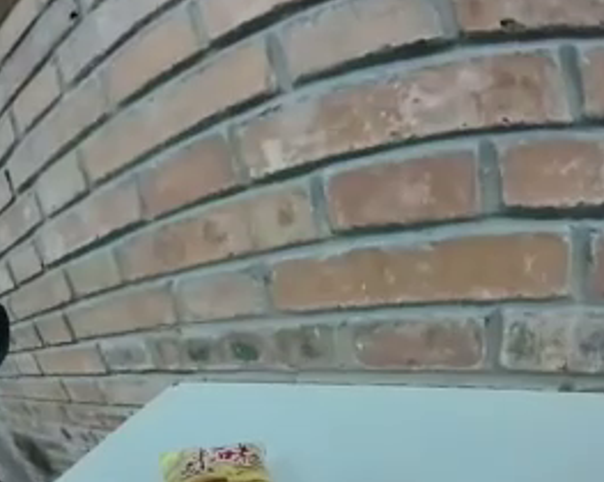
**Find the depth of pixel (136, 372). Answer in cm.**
~41.6 centimetres

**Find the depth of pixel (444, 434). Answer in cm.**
~20.8 centimetres

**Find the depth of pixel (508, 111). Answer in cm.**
~22.8 centimetres

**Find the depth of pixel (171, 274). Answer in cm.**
~35.6 centimetres

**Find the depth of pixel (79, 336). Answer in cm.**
~45.0 centimetres

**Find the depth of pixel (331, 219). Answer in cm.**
~28.4 centimetres

